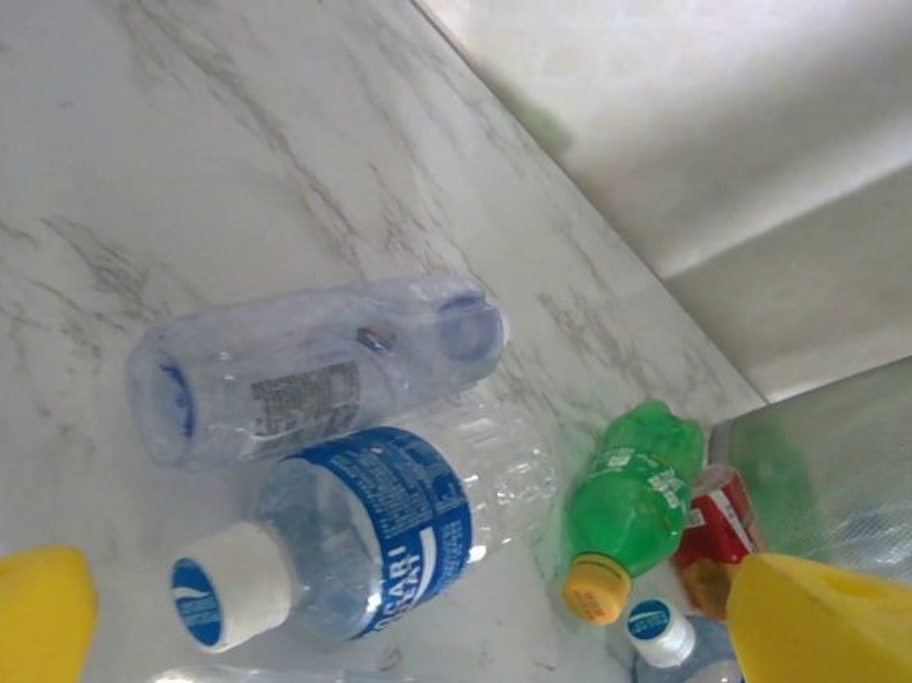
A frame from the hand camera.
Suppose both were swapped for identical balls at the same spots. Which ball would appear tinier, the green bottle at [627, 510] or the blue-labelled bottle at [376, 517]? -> the green bottle
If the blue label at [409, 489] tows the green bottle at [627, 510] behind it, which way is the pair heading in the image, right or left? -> left
